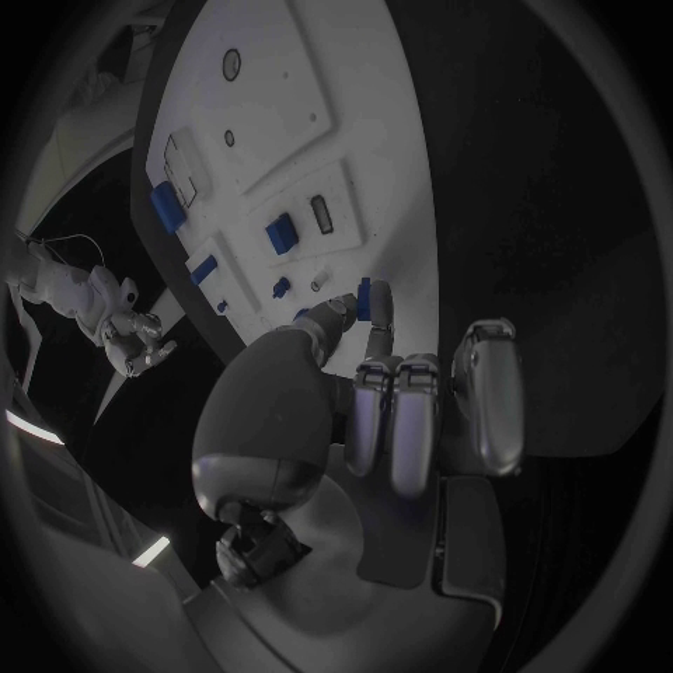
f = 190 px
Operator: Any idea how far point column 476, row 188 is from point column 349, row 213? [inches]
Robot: 3.2
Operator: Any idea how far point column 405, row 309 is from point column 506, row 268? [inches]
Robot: 3.4
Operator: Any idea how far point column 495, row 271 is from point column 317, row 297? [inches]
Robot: 6.5
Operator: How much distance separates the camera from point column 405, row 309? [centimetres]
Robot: 15.9
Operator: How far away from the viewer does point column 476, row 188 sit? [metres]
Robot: 0.082
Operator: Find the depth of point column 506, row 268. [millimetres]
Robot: 98
